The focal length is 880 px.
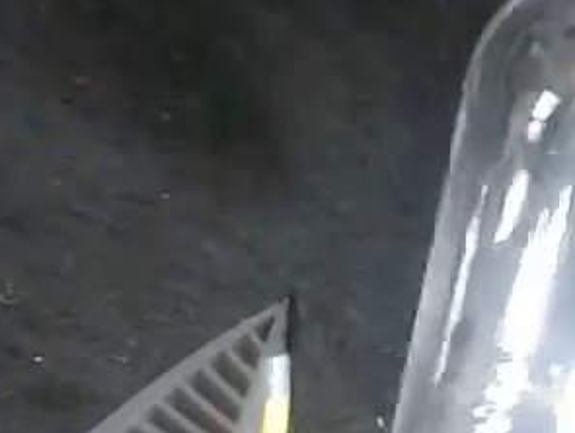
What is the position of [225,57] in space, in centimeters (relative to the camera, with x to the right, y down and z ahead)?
(-1.0, -2.5, 14.1)

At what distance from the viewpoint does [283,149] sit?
0.147 metres

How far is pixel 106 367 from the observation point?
6.60 inches

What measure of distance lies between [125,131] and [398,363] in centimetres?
6.5

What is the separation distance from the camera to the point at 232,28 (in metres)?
0.138

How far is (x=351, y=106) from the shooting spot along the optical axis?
143 millimetres

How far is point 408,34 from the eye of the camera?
0.450ft

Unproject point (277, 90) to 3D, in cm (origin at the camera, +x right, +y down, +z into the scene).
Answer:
(-0.2, -2.0, 14.2)

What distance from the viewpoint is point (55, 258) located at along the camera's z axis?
0.158 meters

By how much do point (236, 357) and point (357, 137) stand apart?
46 mm

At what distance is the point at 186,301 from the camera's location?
160 mm

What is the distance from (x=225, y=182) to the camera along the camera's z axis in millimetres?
150

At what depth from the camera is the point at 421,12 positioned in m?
0.136

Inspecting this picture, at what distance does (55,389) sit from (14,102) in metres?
0.056

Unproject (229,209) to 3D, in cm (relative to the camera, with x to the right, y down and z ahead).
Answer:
(-1.0, -0.1, 15.2)

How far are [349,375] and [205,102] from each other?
2.30 inches
